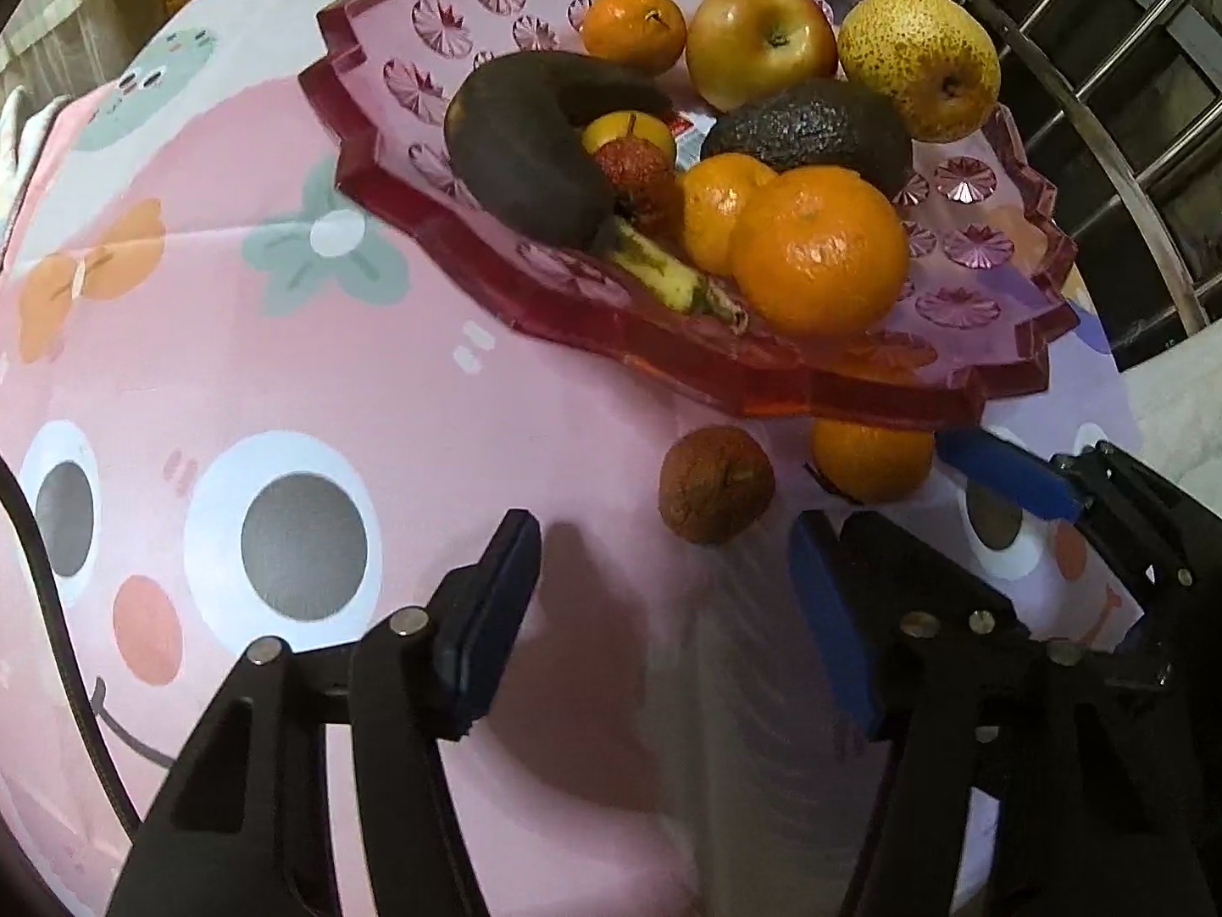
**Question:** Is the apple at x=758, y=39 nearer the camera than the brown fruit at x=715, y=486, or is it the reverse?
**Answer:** The brown fruit

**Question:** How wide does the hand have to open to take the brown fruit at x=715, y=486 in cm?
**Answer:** 3.1 cm

